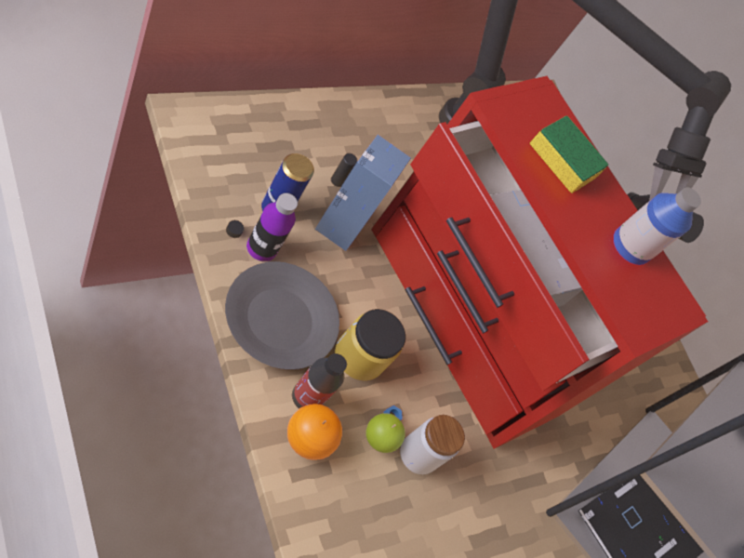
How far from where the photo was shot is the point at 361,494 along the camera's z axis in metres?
1.386

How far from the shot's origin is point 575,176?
127.3 cm

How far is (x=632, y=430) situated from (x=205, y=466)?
1.039m

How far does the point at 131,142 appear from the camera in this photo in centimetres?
178.6

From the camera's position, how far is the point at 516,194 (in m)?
1.335

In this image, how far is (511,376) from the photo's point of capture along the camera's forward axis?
4.585 feet

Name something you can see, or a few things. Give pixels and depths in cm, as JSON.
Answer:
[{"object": "jar", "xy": [432, 444], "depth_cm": 135.2}, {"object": "sponge", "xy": [569, 153], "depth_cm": 127.7}]

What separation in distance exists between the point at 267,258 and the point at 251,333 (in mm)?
137

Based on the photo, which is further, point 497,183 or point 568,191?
point 497,183

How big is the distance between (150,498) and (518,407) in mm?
1046

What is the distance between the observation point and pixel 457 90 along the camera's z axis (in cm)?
187.2

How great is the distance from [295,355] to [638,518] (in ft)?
2.077

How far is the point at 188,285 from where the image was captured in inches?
94.02

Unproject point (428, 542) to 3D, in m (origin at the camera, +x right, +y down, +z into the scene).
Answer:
(0.085, 0.399, 1.390)

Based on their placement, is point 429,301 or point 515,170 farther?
point 429,301

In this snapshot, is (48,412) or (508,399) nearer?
(48,412)

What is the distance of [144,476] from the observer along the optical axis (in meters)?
2.118

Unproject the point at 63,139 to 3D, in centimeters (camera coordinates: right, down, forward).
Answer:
(-82.2, -37.3, 245.1)
